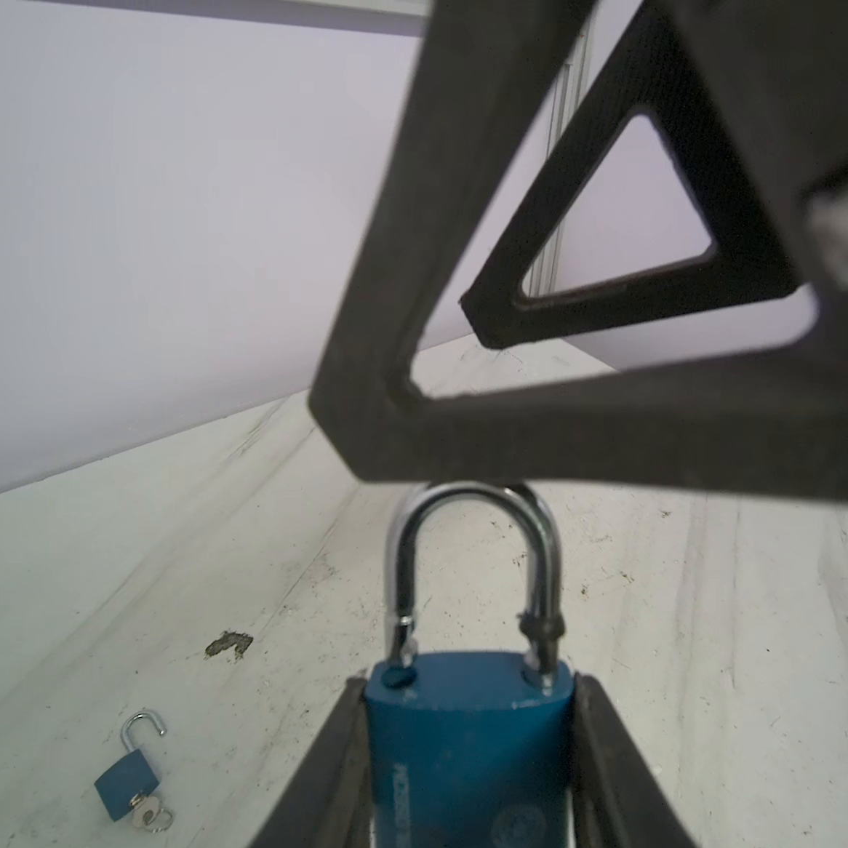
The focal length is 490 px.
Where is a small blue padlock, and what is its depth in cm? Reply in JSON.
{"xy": [465, 713], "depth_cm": 8.4}
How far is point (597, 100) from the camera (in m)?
0.111
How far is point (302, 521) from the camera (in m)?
0.460
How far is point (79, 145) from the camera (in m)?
0.407
